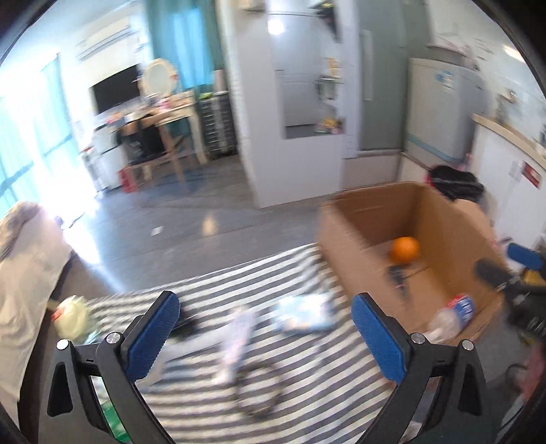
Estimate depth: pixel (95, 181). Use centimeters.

196.8 centimeters

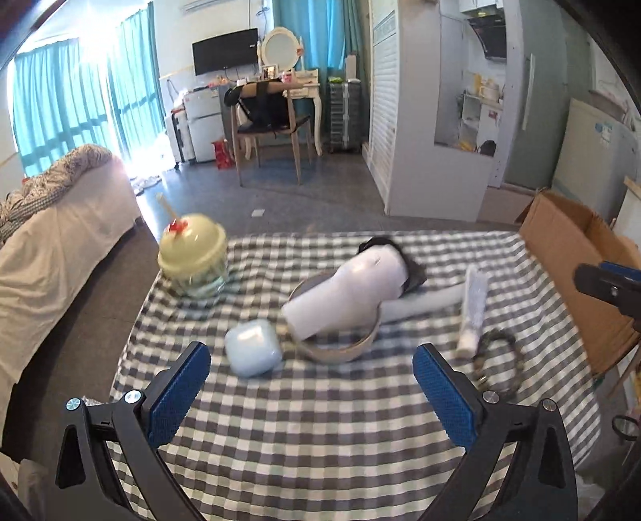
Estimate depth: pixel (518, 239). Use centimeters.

28.3 centimeters

